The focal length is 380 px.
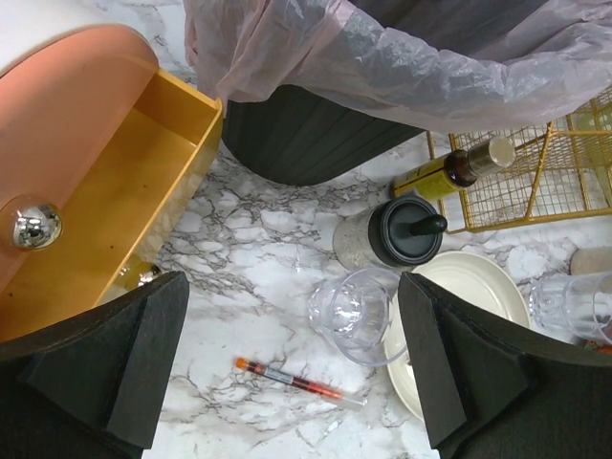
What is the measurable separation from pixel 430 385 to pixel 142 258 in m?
0.18

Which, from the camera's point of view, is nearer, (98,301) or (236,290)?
(98,301)

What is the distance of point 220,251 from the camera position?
1.239 feet

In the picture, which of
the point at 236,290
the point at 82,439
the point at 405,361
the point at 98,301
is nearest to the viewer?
the point at 82,439

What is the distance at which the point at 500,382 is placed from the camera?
7.1cm

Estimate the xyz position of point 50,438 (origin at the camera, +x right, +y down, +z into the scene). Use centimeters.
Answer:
(-5.0, 3.9, 7.1)

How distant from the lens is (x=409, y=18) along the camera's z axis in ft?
1.15

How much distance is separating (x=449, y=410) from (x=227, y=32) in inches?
7.70

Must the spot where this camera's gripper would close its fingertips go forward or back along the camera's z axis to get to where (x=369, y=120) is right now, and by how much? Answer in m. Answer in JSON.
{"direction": "forward", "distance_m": 0.065}

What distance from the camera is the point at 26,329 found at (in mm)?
236

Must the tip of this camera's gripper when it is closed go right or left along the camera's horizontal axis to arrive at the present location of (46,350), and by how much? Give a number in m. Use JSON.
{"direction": "left", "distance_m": 0.044}

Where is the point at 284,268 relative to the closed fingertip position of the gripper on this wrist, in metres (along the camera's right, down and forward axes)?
(-0.019, 0.017, 0.246)

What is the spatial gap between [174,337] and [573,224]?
58.3 centimetres

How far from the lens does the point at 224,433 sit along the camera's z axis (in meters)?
0.36

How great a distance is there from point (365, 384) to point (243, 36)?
14.13 inches

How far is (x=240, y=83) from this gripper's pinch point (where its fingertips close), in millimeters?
108

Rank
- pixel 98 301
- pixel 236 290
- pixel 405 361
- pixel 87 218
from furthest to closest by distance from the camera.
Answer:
pixel 405 361, pixel 236 290, pixel 87 218, pixel 98 301

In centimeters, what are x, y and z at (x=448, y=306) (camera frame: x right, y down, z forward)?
(3.9, 2.0, 10.3)

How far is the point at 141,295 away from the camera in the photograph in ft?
0.37

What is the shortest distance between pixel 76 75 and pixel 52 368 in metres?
0.12

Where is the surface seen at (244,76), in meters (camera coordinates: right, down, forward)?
(-0.032, -0.077, 0.183)

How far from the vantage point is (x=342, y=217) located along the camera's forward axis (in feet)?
1.39

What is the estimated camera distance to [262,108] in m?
0.25

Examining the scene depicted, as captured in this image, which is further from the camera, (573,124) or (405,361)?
(573,124)

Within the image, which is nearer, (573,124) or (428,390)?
(428,390)

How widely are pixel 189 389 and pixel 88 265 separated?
0.17m

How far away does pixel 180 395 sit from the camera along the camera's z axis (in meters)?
0.35
